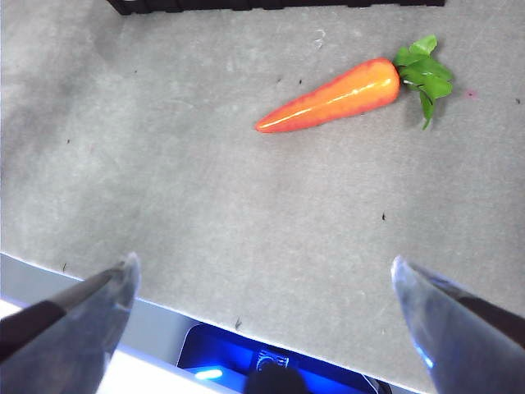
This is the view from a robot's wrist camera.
Find an orange carrot. Give the pixel, then the depth in meters. [332, 97], 0.337 metres
